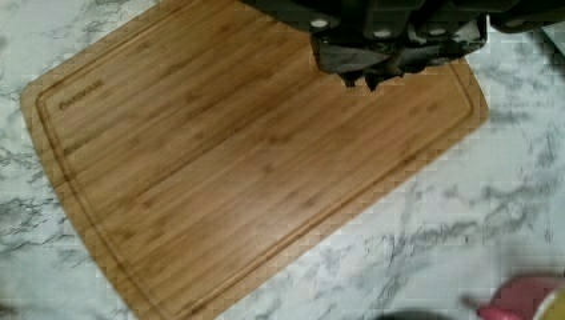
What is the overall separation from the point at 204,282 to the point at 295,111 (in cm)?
19.0

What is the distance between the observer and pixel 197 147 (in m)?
0.411

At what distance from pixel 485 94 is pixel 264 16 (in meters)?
0.252

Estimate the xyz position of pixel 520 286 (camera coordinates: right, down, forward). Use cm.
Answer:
(22.6, 12.7, 40.2)

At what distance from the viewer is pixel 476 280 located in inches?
16.41

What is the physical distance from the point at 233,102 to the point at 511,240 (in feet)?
1.044

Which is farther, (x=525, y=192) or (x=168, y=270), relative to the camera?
(x=525, y=192)

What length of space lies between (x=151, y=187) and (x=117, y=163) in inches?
1.63

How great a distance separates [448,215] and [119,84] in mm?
363

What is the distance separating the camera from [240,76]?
42.3 cm

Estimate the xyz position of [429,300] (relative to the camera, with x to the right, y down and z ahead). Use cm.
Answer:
(14.0, 14.4, 41.1)

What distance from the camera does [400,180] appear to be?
16.41 inches

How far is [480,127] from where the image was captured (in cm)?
43.9

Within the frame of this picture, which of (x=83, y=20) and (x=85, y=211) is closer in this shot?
(x=85, y=211)

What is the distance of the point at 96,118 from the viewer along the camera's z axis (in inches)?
16.38

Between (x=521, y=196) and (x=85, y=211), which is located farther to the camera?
(x=521, y=196)

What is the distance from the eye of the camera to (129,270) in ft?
1.306

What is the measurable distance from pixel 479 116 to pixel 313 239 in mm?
213

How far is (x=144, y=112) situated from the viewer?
0.416 metres

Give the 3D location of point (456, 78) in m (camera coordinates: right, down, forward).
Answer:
(0.175, -0.081, 0.431)

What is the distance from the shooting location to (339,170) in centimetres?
41.3
